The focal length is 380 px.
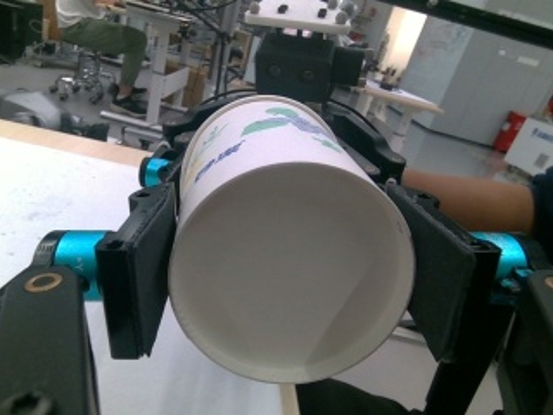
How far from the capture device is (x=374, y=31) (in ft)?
13.749

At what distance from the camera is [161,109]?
3.082m

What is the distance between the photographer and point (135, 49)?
272.2 centimetres

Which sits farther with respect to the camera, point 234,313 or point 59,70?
point 59,70

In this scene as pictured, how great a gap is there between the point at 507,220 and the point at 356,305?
0.312 meters

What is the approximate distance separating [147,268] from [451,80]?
16.634 ft

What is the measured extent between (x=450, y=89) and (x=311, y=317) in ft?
16.619

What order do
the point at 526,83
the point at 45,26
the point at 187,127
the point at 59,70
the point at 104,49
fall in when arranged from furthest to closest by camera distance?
1. the point at 526,83
2. the point at 45,26
3. the point at 59,70
4. the point at 104,49
5. the point at 187,127

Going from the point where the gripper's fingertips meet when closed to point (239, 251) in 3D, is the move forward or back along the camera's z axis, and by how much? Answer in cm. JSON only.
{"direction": "back", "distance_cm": 3.2}

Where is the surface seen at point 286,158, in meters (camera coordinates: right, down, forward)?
(0.002, -0.010, 0.078)

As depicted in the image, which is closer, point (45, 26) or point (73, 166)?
point (73, 166)

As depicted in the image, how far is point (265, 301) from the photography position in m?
0.085

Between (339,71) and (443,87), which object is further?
(443,87)

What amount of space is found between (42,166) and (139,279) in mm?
410

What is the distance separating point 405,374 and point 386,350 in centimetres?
9.0

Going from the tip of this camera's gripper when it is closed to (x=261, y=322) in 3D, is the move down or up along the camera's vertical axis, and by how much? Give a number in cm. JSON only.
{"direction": "down", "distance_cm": 1.9}

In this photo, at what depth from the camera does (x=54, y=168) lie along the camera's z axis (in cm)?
40.7

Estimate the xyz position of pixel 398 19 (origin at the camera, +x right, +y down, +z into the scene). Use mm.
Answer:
(1304, -2023, 4142)

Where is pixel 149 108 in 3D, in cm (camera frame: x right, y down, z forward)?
(-88.7, -69.2, 254.6)

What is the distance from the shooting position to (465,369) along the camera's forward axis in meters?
0.083

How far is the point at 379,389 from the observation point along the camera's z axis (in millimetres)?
1064

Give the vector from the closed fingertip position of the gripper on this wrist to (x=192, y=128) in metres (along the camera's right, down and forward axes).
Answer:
(-0.046, -0.050, 0.088)

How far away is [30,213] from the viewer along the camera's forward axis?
0.320 meters

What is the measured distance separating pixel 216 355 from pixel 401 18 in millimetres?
4740

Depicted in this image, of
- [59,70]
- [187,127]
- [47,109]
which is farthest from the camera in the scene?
[59,70]

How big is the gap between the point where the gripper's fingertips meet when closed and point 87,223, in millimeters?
280

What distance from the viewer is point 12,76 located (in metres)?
2.779
